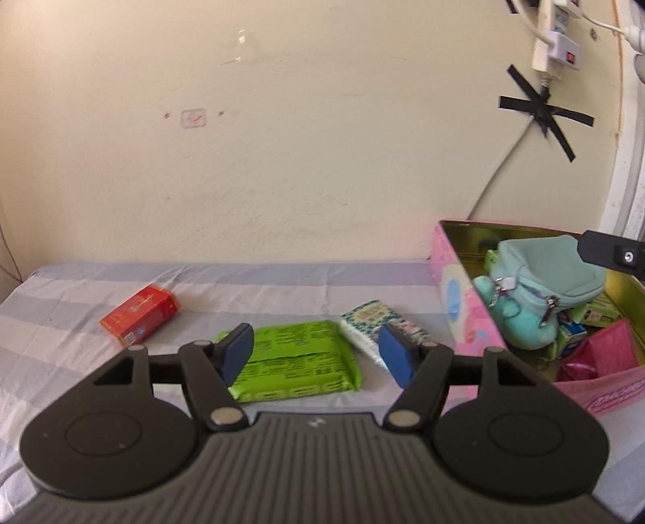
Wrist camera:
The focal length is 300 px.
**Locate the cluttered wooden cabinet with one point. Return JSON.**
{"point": null}

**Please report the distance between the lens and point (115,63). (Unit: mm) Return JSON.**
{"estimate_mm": 280}

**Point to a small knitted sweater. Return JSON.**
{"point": null}

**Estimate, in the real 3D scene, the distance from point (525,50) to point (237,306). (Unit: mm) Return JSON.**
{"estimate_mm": 540}

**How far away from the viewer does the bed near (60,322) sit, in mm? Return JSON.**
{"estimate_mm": 298}

